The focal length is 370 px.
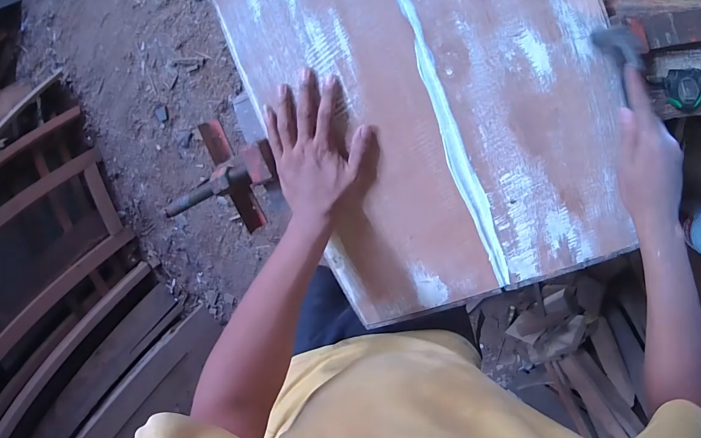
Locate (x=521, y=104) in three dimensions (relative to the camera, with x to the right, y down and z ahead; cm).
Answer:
(20.3, -14.4, 40.7)

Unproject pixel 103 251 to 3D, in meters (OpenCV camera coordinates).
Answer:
(-1.191, 0.128, 1.485)

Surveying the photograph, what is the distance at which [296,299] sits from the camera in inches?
16.54

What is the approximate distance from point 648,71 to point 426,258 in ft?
1.471

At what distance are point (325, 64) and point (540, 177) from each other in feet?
1.028

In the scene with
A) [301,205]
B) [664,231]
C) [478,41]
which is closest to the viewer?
[664,231]

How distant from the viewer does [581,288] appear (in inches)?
47.89

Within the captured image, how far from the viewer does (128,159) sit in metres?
1.419

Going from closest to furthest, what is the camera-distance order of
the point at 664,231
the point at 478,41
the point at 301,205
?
the point at 664,231 → the point at 478,41 → the point at 301,205

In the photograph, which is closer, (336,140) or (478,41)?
(478,41)

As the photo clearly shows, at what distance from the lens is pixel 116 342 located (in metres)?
1.521

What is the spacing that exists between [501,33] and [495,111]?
99mm

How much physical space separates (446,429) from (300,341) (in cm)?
39.1

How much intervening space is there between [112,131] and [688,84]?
1.846m

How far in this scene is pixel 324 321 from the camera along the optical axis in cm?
66.8

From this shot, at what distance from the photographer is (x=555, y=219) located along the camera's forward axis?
1.472 ft

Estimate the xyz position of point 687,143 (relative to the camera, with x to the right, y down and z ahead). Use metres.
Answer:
(1.138, -0.290, 0.877)

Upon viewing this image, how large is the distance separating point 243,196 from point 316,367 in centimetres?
28.9

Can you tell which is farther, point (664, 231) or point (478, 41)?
point (478, 41)

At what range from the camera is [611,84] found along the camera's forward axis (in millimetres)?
363

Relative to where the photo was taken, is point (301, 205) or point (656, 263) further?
point (301, 205)

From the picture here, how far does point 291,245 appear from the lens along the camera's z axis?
1.449ft

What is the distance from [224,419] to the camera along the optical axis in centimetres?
29.6
